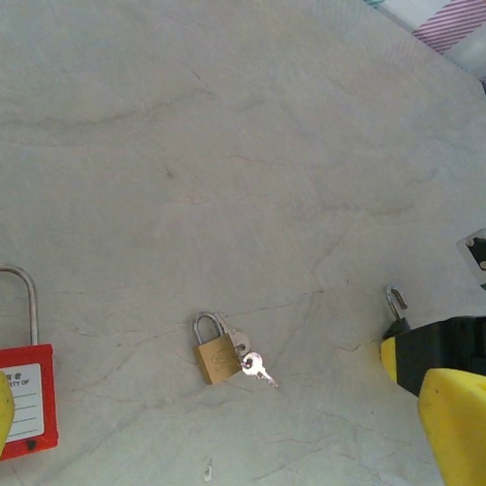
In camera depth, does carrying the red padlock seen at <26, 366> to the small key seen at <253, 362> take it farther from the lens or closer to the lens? farther
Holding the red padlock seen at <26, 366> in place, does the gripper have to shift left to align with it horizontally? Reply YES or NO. YES
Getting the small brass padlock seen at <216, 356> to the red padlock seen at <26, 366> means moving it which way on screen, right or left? left
